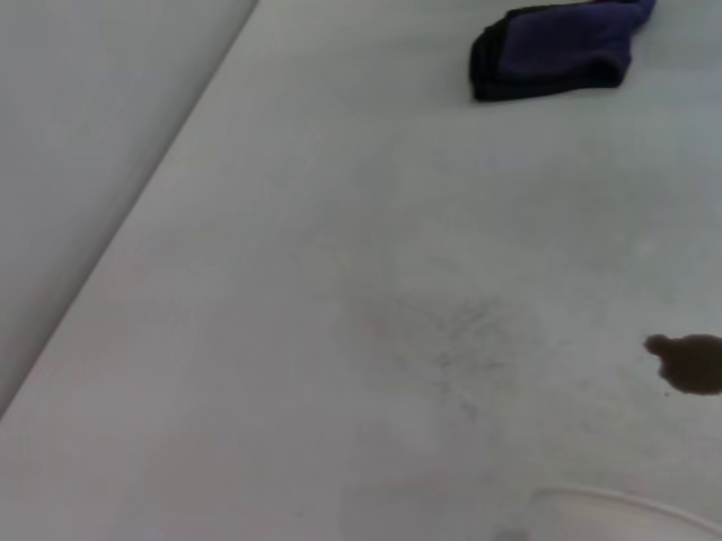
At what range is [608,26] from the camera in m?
0.47

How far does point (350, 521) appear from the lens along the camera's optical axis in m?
0.31

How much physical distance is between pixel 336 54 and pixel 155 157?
176 mm

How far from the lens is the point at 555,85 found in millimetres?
477

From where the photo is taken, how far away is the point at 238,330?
405mm

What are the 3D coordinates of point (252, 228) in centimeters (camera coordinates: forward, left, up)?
(46.4, 6.8, 3.1)

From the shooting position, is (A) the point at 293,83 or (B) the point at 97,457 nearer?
(B) the point at 97,457

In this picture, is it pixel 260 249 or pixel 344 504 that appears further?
pixel 260 249

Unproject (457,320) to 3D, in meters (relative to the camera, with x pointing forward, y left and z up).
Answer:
(0.370, -0.056, -0.025)

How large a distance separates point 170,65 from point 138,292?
222 millimetres

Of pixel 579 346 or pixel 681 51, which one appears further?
pixel 681 51

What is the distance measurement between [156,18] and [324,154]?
187 mm

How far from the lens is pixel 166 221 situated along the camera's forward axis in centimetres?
49.3

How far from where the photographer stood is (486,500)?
30.1 centimetres

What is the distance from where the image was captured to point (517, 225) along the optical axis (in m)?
0.41

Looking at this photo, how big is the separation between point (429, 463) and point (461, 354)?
0.204 feet

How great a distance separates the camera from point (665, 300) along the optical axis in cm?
34.7

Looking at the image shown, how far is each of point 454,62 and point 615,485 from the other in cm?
35.3

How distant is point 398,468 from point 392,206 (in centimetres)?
18.2

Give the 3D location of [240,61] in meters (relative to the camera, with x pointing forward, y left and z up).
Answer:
(0.623, 0.102, 0.192)

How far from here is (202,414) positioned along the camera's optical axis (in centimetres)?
37.1
